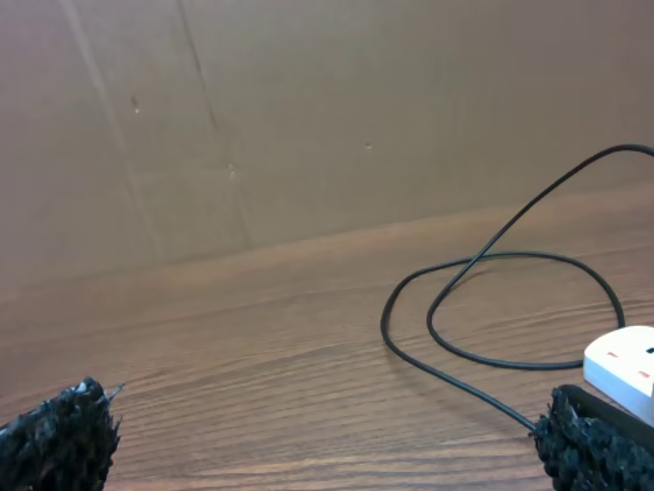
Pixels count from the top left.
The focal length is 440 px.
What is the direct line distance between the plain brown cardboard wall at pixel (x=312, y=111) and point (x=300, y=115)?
1.7 centimeters
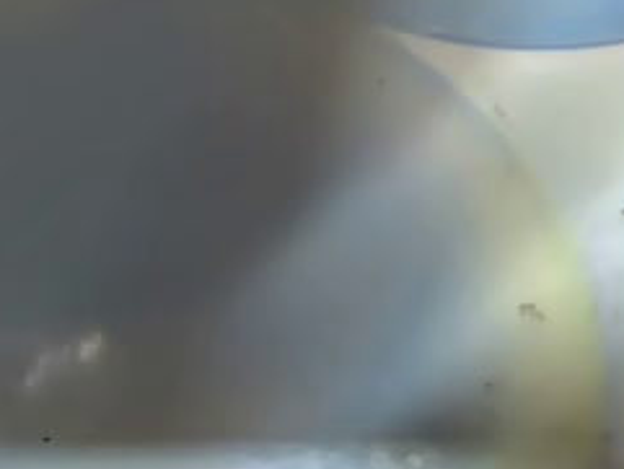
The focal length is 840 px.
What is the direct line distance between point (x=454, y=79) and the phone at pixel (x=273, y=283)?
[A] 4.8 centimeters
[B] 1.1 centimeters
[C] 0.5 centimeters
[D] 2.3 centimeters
[D]
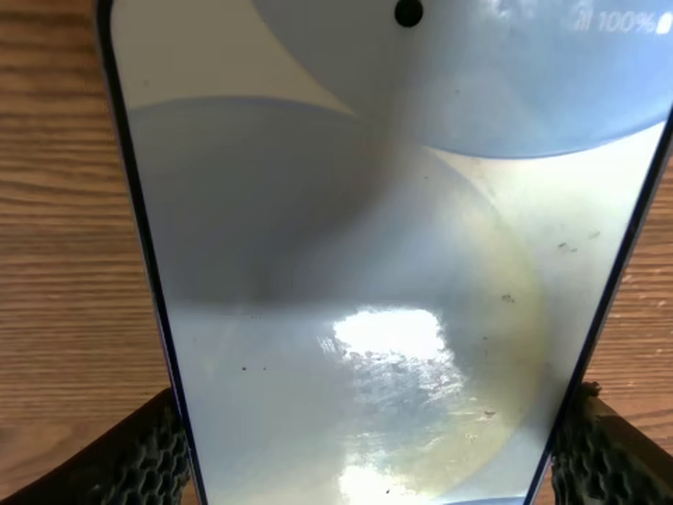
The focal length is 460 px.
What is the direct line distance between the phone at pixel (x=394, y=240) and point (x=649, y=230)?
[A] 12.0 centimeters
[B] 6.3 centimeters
[A]
